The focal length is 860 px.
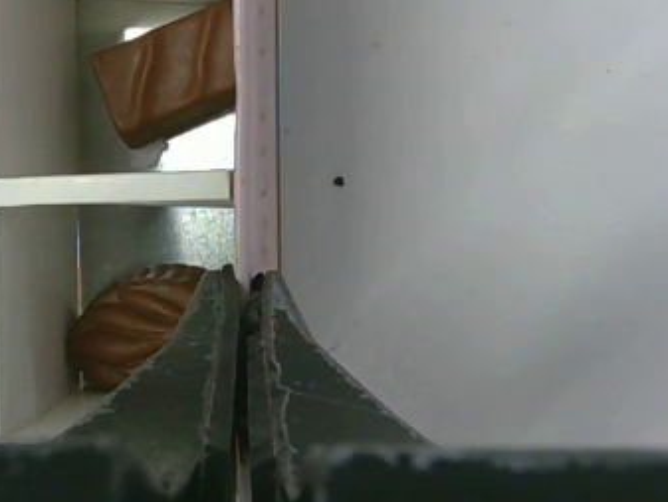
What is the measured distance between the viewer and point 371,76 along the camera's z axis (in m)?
0.211

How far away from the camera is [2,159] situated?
0.148 meters

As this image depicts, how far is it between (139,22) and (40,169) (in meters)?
0.041

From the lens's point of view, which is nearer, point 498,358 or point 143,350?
point 143,350

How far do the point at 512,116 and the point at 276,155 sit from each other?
6.1 cm

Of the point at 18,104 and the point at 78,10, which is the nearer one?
the point at 18,104

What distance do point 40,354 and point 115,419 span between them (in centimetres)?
8.9

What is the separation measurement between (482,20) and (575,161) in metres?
0.042

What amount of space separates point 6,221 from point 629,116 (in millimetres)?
150

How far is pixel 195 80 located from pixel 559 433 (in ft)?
0.419

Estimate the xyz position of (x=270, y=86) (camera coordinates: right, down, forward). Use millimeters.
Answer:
(-14, -35, 179)

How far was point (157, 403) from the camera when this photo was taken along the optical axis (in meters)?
0.088

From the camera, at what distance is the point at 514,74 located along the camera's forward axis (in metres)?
0.214

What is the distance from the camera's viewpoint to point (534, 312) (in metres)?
0.219

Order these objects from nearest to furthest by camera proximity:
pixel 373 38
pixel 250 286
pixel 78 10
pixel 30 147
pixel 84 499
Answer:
pixel 84 499 → pixel 250 286 → pixel 30 147 → pixel 78 10 → pixel 373 38

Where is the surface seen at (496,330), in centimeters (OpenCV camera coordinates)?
(3.9, 1.9, 21.8)

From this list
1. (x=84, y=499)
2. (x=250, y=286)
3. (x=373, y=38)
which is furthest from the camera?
(x=373, y=38)

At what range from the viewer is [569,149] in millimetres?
216

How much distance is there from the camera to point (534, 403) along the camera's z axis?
0.221 metres

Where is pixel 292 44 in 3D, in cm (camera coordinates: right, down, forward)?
(-1.1, -5.1, 20.9)

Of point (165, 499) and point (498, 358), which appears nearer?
point (165, 499)

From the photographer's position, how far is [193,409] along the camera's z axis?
0.086 metres

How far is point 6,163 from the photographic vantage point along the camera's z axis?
15.0 centimetres
